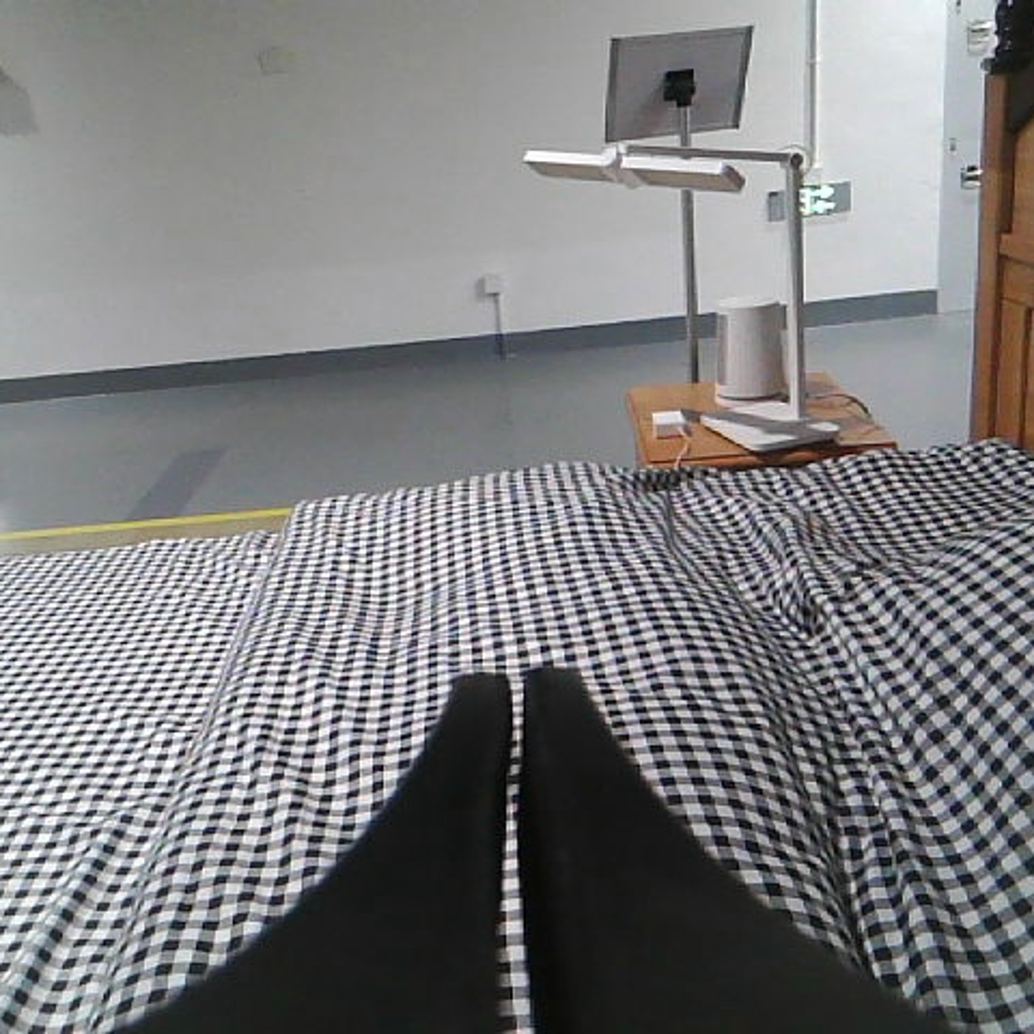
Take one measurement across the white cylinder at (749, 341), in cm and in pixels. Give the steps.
True span ≈ 18.2 cm
Opposite edges: (749, 298), (749, 399)
Apparent span = 399 − 298 = 101 px
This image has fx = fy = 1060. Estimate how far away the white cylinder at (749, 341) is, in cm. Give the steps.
Depth = focal length × true span ÷ apparent span = 1060 × 18.2 ÷ 101 = 191.0 cm
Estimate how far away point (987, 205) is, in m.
1.378
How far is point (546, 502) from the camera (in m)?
1.319
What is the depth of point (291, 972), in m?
0.063
